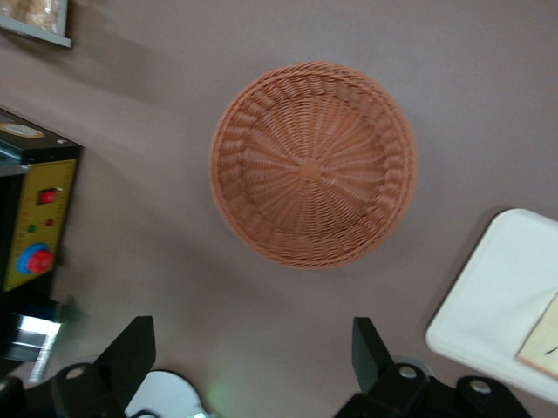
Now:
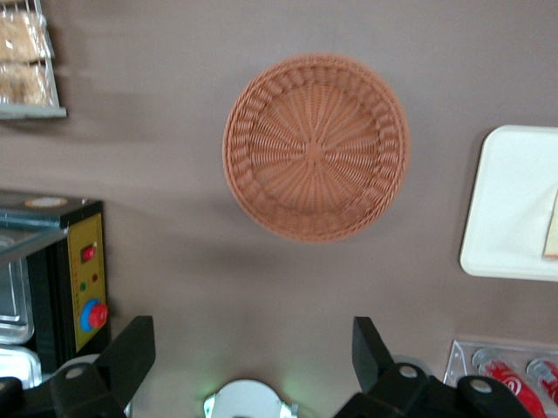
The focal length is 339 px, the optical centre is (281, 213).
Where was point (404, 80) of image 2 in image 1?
[431, 125]
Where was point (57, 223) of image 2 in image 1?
[17, 156]
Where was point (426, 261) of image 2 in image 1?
[392, 320]
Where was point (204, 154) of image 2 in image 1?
[198, 134]
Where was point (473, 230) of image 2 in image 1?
[451, 305]
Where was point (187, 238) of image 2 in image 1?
[155, 213]
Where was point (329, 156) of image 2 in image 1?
[325, 178]
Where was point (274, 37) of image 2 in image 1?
[307, 35]
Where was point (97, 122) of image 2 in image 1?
[99, 64]
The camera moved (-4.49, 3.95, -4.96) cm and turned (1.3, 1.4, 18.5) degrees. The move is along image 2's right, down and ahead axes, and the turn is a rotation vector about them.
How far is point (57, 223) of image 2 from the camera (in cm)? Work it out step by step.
In image 1: (17, 156)
Lens distortion: small
Without the rotation = (17, 156) rotated by (-1.3, -1.4, -18.5) degrees = (0, 252)
Parallax in x = 0 - 57 = -57 px
Pixels from centre = 0 - 281 = -281 px
Depth = (focal length * move right - pixels from centre * move ahead) / parallax = (339 * (-4.49) - (-281) * (-4.96)) / (-57) = (-1522.11 - 1393.76) / (-57) = -2915.87 / (-57) = 51.2 cm
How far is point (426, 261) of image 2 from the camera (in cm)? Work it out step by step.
In image 1: (392, 320)
Lens distortion: small
Without the rotation = (392, 320) rotated by (-1.3, -1.4, -18.5) degrees = (413, 288)
Parallax in y = 288 - 261 = 27 px
Pixels from centre = 288 - 213 = 75 px
Depth = (focal length * move down - pixels from centre * move ahead) / parallax = (339 * 3.95 - 75 * (-4.96)) / 27 = (1339.05 - (-372)) / 27 = 1711.05 / 27 = 63.4 cm
